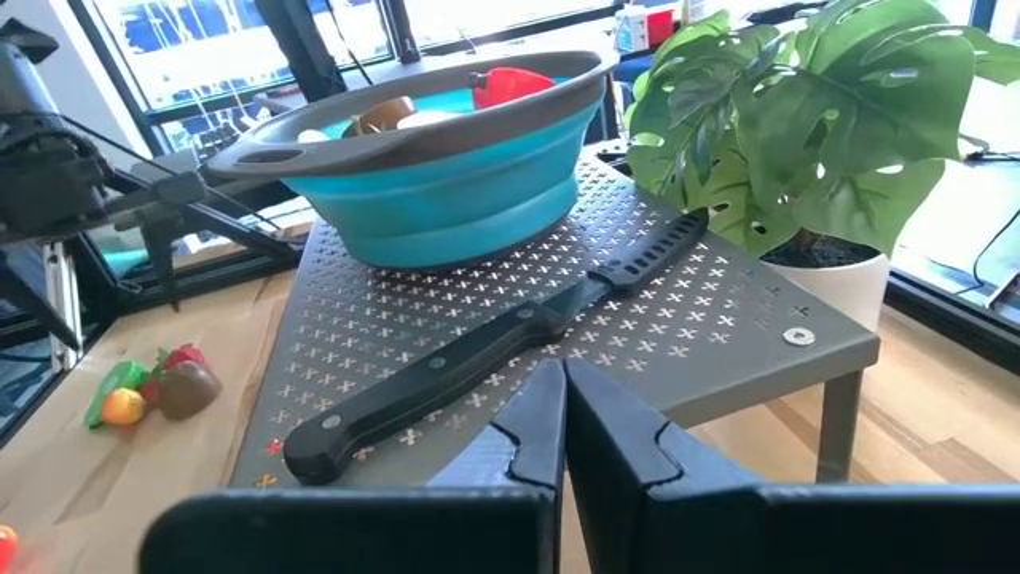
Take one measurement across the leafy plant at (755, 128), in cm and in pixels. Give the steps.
Real size ≈ 16.4 cm
Edges: (632, 132), (958, 124)
Size in the image = √((958 − 632)² + (132 − 124)²) = 326 px
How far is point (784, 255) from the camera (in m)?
0.32
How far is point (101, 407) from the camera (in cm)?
43.8
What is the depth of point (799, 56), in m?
0.25
